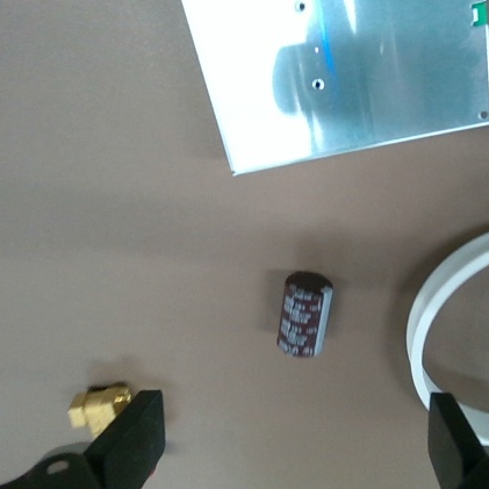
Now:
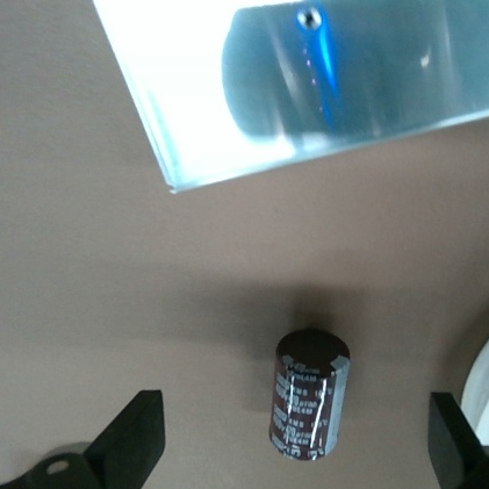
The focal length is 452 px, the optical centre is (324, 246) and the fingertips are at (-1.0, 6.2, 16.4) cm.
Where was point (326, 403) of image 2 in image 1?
[317, 316]
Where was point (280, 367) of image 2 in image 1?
[288, 291]
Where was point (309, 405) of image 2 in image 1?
[306, 317]
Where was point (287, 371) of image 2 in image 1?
[292, 293]
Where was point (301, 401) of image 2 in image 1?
[300, 314]
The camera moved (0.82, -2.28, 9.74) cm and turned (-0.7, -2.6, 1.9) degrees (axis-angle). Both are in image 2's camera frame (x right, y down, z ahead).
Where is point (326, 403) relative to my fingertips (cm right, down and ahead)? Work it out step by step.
In image 1: (317, 316)
Lens distortion: small
Without the rotation = (317, 316) rotated by (0.7, 2.6, -1.9) degrees = (340, 310)
Parallax in y = 310 - 403 = -93 px
Pixels from centre = 310 - 246 = 64 px
Depth = (focal length · move down - pixels from centre · move ahead) / parallax = (452 · (-2.28) - 64 · 9.74) / (-93) = (-1030.56 - 623.36) / (-93) = -1653.92 / (-93) = 17.8 cm
Right of the camera = (x - centre x) · depth / focal length = (326 - 324) · 17.8 / 452 = 0.1 cm
Down from the camera = (y - centre y) · depth / focal length = (403 - 246) · 17.8 / 452 = 6.2 cm
Offset = (right, down, depth) - fingertips = (0.1, 6.2, 17.8) - (-1.0, 6.2, 16.4) = (1.1, 0.0, 1.4) cm
Between the fingers? maybe
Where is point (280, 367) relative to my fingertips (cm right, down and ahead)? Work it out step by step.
In image 1: (288, 291)
Lens distortion: small
Without the rotation = (288, 291) rotated by (0.7, 2.6, -1.9) degrees = (310, 286)
Parallax in y = 286 - 367 = -81 px
Pixels from centre = 286 - 246 = 40 px
Depth = (focal length · move down - pixels from centre · move ahead) / parallax = (452 · (-2.28) - 40 · 9.74) / (-81) = (-1030.56 - 389.6) / (-81) = -1420.16 / (-81) = 17.5 cm
Right of the camera = (x - centre x) · depth / focal length = (280 - 324) · 17.5 / 452 = -1.7 cm
Down from the camera = (y - centre y) · depth / focal length = (367 - 246) · 17.5 / 452 = 4.7 cm
Offset = (right, down, depth) - fingertips = (-1.7, 4.7, 17.5) - (-1.0, 6.2, 16.4) = (-0.7, -1.5, 1.1) cm
Between the fingers? maybe
